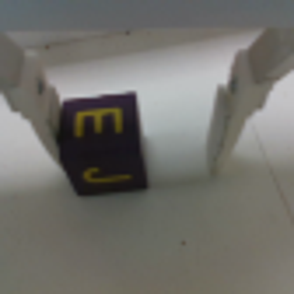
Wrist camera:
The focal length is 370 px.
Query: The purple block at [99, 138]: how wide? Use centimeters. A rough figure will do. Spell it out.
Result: Three centimetres.
